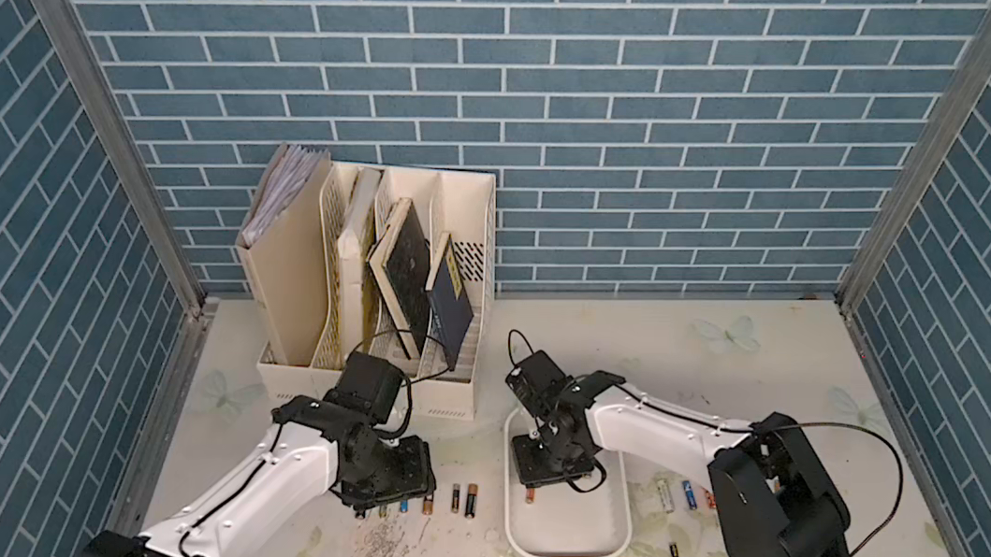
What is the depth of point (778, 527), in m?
0.564
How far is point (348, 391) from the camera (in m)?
0.710
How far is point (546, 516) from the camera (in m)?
0.961
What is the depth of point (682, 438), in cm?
62.7
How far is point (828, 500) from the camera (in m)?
0.589
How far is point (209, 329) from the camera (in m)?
1.202
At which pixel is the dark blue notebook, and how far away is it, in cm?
(453, 317), 111.8 cm
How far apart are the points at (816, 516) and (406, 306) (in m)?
0.659
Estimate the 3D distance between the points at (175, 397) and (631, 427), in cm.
79.1
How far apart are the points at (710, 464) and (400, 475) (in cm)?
36.1
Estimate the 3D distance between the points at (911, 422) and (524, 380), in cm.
69.6
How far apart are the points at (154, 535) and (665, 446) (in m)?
0.428
